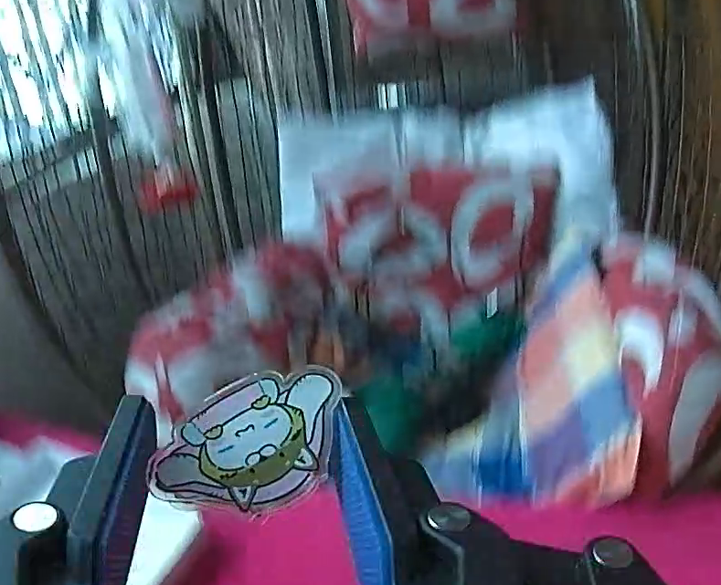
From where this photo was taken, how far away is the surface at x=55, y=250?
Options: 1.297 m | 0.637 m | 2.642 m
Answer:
0.637 m
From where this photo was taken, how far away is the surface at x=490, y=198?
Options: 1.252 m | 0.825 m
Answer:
0.825 m
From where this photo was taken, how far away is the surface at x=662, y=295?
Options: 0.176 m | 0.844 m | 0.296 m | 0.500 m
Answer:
0.500 m
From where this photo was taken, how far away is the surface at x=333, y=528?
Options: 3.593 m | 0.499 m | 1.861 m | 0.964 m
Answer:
0.499 m
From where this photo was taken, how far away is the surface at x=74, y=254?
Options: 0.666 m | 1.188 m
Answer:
0.666 m
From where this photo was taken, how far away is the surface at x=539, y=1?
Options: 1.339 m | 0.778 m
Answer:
0.778 m
